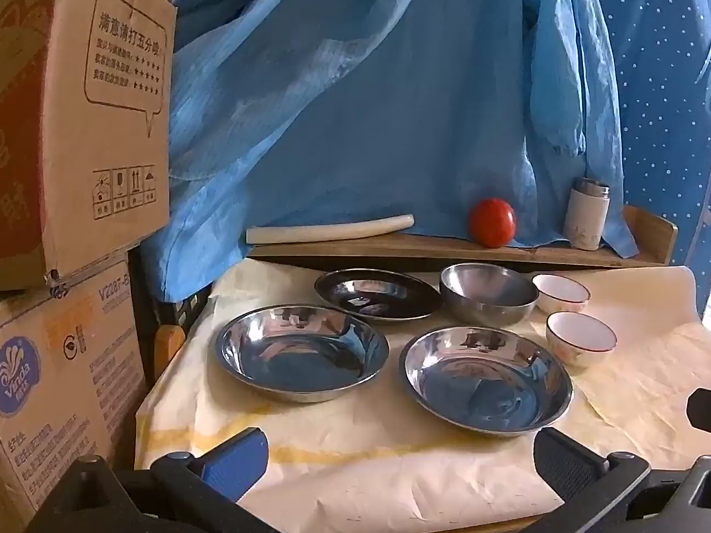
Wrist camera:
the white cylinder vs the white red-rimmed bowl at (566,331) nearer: white red-rimmed bowl
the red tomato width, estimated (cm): 6.6
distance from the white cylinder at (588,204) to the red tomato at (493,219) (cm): 17.7
